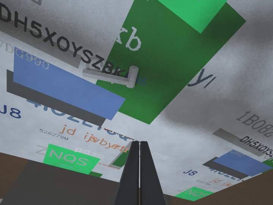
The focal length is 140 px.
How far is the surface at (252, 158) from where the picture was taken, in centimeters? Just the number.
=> 26.1
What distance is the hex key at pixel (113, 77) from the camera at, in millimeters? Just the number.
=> 151
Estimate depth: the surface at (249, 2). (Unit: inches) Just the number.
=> 4.5
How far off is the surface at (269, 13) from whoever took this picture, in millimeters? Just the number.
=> 120
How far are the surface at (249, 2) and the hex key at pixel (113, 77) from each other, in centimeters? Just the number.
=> 13.9
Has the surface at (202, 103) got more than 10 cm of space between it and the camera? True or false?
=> True.
